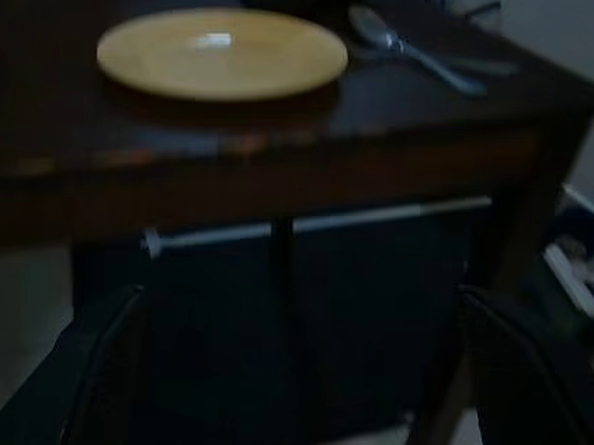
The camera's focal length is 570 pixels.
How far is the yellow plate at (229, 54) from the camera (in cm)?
44.2
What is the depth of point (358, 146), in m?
0.393
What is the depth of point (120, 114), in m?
0.391
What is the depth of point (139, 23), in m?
0.505
